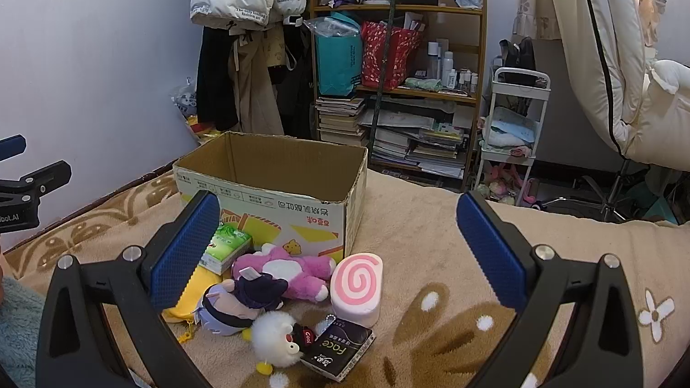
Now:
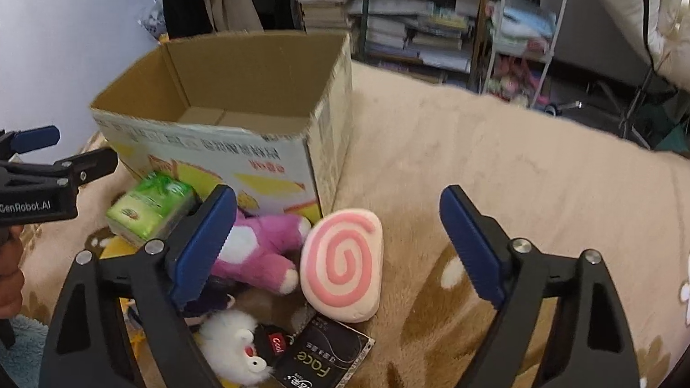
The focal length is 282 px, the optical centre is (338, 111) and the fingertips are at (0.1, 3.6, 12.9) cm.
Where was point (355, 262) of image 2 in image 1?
[366, 281]
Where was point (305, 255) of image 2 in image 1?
[334, 276]
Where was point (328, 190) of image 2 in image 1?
[348, 244]
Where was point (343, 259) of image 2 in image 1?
[359, 278]
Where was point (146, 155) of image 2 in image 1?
[221, 209]
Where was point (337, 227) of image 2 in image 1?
[355, 261]
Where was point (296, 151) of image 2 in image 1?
[339, 211]
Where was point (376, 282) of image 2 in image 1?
[379, 297]
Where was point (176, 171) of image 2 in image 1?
[244, 222]
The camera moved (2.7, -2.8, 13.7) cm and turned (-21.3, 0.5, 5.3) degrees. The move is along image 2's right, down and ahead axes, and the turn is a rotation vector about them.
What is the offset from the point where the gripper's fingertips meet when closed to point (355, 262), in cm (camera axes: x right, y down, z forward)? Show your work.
Match in image 1: (366, 281)
Lens distortion: too large to triangulate
Depth ≈ 16.2 cm
Right of the camera ≈ 1.1 cm
Down from the camera ≈ 9.7 cm
From the fingertips = (right, down, depth) − fingertips = (1.1, 9.7, 16.2) − (0.1, 3.6, 12.9) = (1.0, 6.1, 3.3) cm
Between the fingers? no
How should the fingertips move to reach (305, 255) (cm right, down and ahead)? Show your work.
Match in image 1: (334, 276)
Lens distortion: too large to triangulate
Depth ≈ 17.0 cm
Right of the camera ≈ -2.2 cm
Down from the camera ≈ 9.6 cm
From the fingertips = (right, down, depth) − fingertips = (-2.2, 9.6, 17.0) − (0.1, 3.6, 12.9) = (-2.3, 6.0, 4.1) cm
Between the fingers? no
